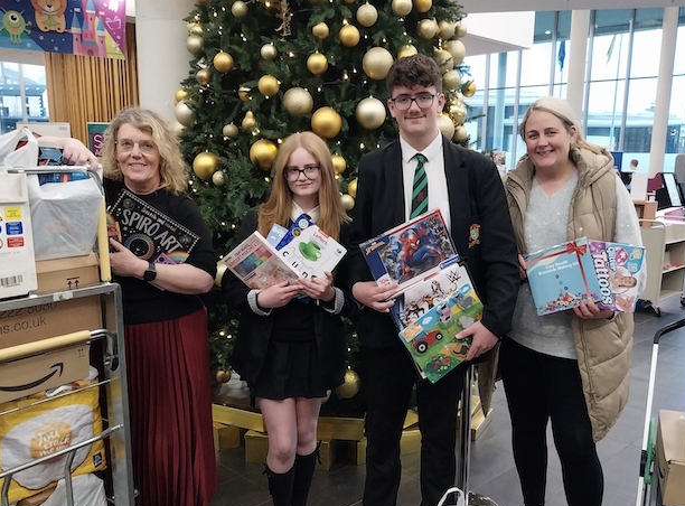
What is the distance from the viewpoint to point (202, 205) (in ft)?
9.74

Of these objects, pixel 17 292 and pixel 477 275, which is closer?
pixel 17 292

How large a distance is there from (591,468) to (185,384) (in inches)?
58.0

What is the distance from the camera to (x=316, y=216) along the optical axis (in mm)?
2086

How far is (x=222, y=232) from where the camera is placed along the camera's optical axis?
124 inches

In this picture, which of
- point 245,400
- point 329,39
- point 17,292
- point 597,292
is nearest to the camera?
point 17,292

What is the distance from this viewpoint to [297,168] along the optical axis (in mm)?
2022

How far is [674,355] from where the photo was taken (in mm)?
4879

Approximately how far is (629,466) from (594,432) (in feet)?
4.47

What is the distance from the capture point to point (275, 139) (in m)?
2.91

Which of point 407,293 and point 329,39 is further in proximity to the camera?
point 329,39

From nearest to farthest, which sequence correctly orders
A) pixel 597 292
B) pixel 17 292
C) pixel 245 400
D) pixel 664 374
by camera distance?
1. pixel 17 292
2. pixel 597 292
3. pixel 245 400
4. pixel 664 374

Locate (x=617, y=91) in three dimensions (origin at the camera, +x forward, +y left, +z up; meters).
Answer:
(14.38, -6.75, 3.98)

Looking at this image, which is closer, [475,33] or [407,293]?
[407,293]

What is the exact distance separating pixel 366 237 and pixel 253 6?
158cm

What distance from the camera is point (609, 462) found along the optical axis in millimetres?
3074

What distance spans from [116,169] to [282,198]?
580 millimetres

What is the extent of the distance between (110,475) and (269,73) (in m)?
1.87

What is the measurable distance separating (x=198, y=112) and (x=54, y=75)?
5.61 m

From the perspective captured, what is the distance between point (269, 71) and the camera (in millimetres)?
2784

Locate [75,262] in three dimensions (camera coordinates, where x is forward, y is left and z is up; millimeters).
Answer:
(1582, 727, -26)

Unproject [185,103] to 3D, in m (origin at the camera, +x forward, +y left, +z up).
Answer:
(3.04, 0.82, 0.78)

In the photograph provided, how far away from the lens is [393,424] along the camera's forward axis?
2101 millimetres
